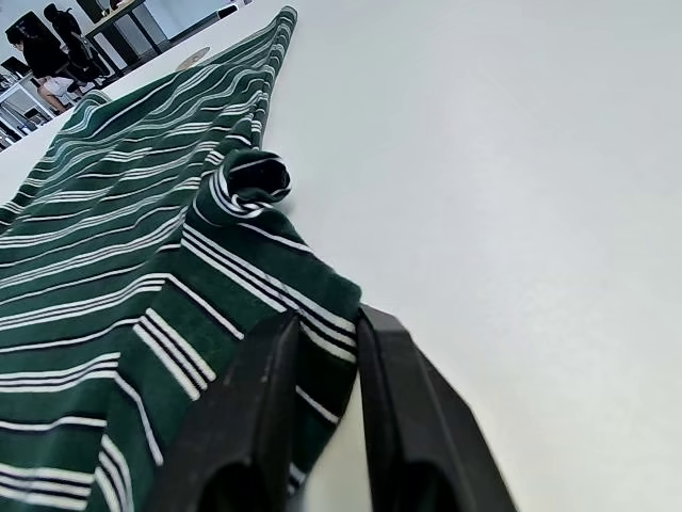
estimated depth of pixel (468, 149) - 14.7 centimetres
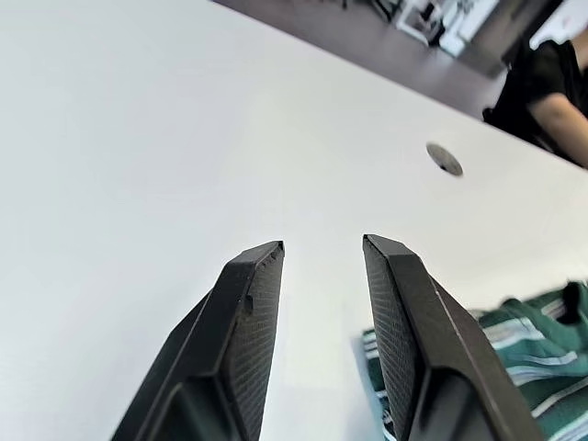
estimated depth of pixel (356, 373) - 17.1 centimetres
